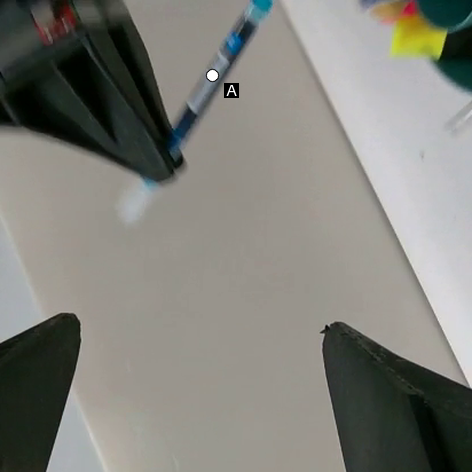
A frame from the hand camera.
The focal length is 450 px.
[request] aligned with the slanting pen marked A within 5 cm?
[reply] yes
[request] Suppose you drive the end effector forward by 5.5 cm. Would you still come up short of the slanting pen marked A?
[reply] yes
